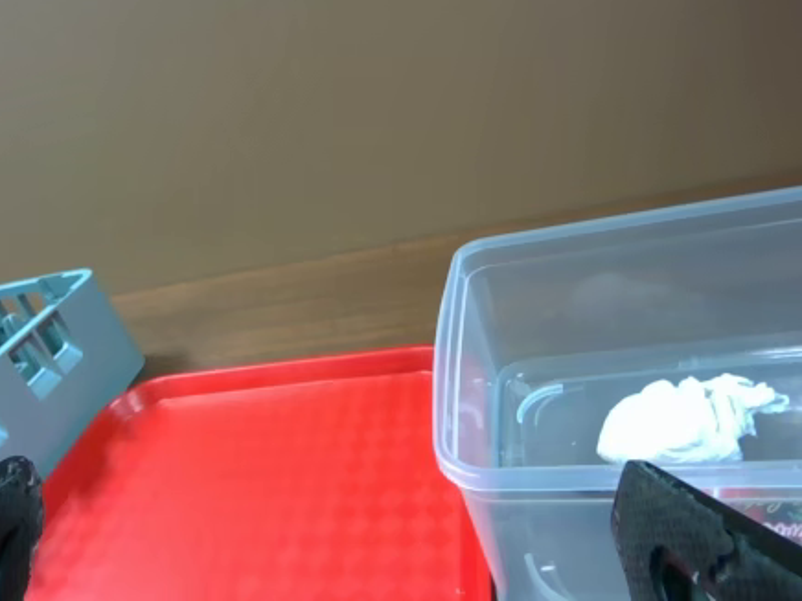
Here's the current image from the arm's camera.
Q1. The gripper must shift which way to line up with the white napkin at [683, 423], left or right?
A: left
B: right
A1. B

Q2. Tell me the along-axis distance from the gripper's tips to the white napkin.
A: 50mm
B: 85mm
C: 143mm
D: 30mm
A2. C

